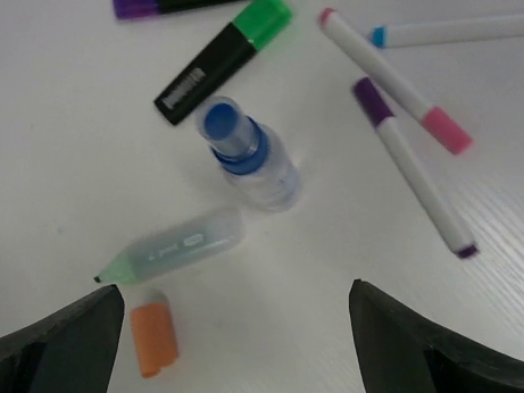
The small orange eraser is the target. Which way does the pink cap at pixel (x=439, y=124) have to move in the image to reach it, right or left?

left

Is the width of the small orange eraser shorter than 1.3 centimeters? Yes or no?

no

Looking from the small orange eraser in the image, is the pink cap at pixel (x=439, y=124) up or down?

up

